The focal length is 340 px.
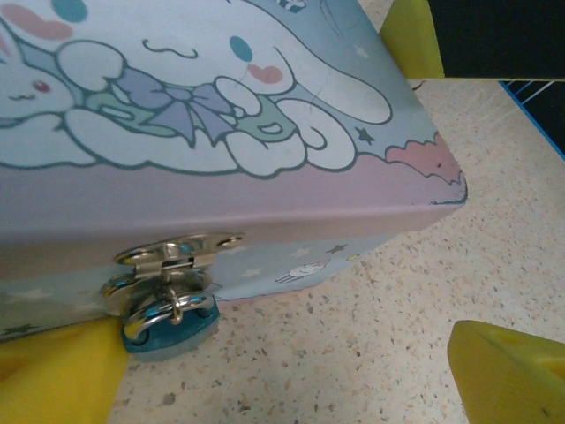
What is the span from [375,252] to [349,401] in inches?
2.95

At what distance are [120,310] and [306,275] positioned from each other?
0.07m

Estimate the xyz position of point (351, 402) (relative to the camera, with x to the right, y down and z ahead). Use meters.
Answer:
(0.027, 0.073, 0.130)

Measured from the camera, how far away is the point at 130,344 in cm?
8.6

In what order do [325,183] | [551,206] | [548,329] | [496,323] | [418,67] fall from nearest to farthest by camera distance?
1. [325,183]
2. [418,67]
3. [496,323]
4. [548,329]
5. [551,206]

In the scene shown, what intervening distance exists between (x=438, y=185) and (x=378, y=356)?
0.291 ft

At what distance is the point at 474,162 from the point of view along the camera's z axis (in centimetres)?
30.1

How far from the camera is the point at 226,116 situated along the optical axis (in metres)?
0.07

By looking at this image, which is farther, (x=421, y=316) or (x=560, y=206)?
(x=560, y=206)

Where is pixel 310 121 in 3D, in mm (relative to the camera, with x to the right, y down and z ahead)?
(6, -20, 78)

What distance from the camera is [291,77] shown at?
0.273 ft

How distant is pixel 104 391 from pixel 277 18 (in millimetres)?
107

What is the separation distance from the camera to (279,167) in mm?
66

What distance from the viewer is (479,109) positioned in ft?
1.25

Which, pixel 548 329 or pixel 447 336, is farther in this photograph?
pixel 548 329

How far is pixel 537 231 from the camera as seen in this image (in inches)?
11.47

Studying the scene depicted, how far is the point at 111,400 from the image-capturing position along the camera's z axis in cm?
8.7
